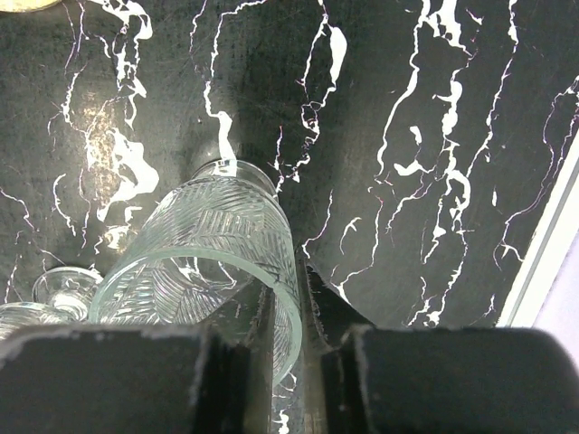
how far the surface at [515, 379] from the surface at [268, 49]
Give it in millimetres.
My estimate is 186 mm.
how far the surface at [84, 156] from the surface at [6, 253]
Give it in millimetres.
My estimate is 89 mm.
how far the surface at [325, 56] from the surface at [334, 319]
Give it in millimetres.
My estimate is 150 mm.
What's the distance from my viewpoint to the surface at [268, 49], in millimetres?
About 183 mm from the camera.
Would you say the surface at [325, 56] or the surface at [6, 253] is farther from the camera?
The surface at [6, 253] is the more distant one.
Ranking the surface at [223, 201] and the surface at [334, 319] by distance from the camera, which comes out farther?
Farther: the surface at [223, 201]
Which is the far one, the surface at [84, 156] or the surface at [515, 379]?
That's the surface at [84, 156].
